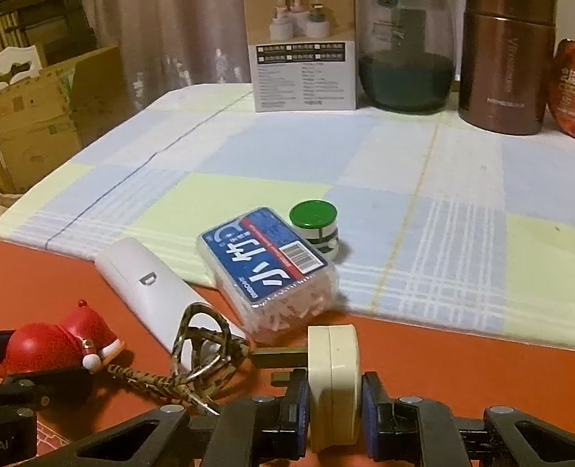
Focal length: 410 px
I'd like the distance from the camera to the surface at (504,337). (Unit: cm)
20.4 centimetres.

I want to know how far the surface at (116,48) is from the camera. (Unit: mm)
1078 millimetres.

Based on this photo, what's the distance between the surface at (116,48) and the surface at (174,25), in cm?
49.7 centimetres.

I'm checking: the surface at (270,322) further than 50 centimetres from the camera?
Nope.

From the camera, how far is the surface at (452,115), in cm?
48.2 centimetres.

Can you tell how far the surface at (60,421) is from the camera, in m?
0.188 metres.

